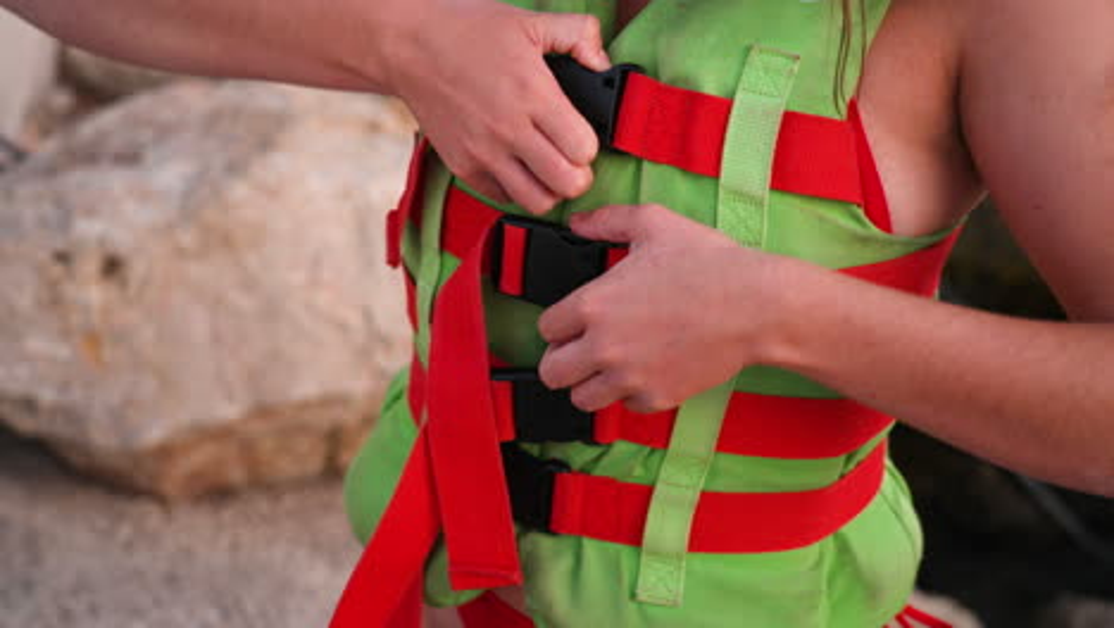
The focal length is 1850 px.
- the red strap on vest at column 470, row 434 distance from the black buckle at column 553, row 260: 11.1 centimetres
- length of the red strap on vest at column 470, row 434: 21.1 centimetres
- the black buckle at column 553, row 260 depth estimate: 100.6 centimetres
- width of the red strap on vest at column 470, row 434: 3.5 centimetres
